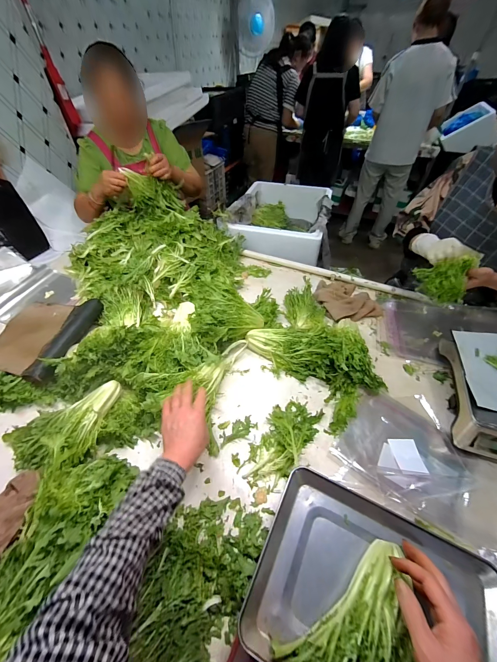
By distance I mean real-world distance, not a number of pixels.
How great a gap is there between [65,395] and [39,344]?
22.9cm

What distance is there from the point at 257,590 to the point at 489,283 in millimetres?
857

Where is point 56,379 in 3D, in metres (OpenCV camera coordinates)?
(-0.490, 0.125, 0.670)

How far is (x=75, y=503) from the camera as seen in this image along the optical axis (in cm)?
47.3

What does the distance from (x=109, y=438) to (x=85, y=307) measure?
42.3 centimetres

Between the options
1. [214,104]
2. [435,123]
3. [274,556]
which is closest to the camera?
[274,556]

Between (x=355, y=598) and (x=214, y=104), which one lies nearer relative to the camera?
(x=355, y=598)

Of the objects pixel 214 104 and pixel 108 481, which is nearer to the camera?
pixel 108 481

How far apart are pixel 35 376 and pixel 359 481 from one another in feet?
2.596

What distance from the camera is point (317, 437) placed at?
24.26 inches

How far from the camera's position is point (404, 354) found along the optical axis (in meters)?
0.763

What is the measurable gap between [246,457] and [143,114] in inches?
49.88

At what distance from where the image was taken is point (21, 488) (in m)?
0.514

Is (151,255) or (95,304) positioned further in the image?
(151,255)

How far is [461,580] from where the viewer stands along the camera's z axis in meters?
0.380

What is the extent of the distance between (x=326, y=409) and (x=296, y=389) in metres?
0.089

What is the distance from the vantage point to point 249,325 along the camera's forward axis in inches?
29.79

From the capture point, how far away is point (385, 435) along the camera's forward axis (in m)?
0.620

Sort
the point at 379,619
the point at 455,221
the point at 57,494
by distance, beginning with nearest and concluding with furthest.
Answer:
the point at 379,619 → the point at 57,494 → the point at 455,221

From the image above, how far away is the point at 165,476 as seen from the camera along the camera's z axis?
1.297 feet

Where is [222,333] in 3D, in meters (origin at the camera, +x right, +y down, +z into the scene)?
(-0.069, 0.008, 0.699)

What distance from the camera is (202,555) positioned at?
0.461 meters

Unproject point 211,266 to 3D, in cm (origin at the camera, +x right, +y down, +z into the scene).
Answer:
(-12.8, -22.6, 91.5)
